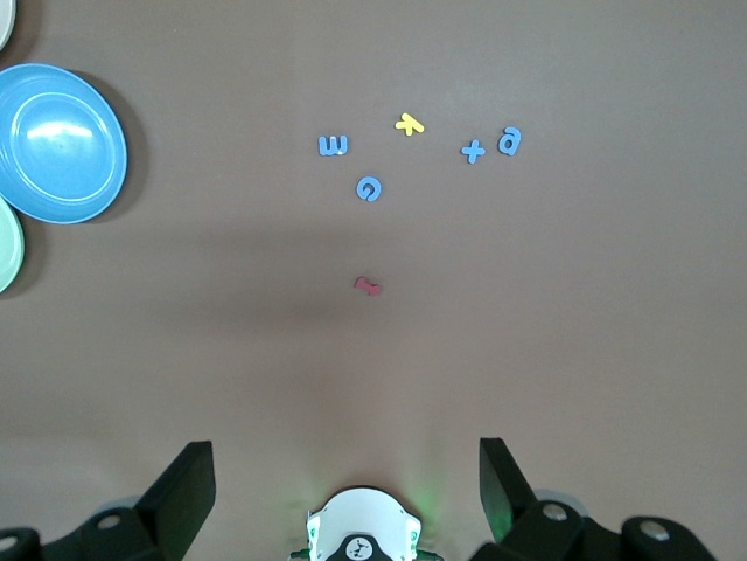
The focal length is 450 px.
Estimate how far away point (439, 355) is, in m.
0.67
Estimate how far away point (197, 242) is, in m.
0.64
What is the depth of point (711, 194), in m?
0.60
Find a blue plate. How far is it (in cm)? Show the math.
Location: (63, 151)
Edge pixels: (63, 70), (63, 222)
Apparent size = 222 - 70 = 152 px
Actual size ≈ 19.2 cm
Distance from the camera = focal length * actual size / apparent size = 450 * 19.2 / 152 = 56.8 cm
